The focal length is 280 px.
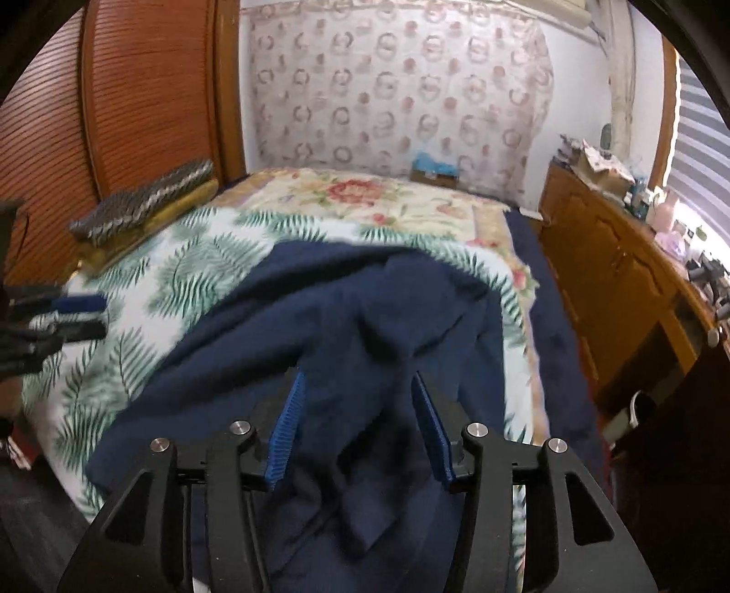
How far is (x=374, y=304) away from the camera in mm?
203

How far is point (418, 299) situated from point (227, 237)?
0.28 m

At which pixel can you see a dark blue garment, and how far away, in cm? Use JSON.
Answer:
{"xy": [347, 319], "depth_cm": 19.3}

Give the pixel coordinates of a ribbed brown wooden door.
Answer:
(91, 114)

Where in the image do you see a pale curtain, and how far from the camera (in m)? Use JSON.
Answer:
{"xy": [397, 91], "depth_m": 1.498}

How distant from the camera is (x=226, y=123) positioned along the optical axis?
3.692 ft

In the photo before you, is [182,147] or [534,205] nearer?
[182,147]

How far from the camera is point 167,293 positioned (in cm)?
26.5

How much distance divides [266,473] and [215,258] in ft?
1.02

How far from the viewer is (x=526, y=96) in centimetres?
121.8

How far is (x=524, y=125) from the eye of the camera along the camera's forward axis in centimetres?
136.0

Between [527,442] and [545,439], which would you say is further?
[545,439]

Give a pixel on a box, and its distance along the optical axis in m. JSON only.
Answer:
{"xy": [433, 169], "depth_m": 1.681}

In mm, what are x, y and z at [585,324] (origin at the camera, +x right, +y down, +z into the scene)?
(1117, 106, 1039)

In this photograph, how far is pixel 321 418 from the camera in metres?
0.14

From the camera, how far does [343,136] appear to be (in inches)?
70.50

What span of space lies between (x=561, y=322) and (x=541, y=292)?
125 millimetres

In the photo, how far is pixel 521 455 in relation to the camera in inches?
2.54

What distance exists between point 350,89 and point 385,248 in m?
1.93

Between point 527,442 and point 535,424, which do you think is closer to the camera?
point 527,442

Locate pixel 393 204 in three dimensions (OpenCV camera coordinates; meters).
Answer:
(0.152, -0.406, 1.110)
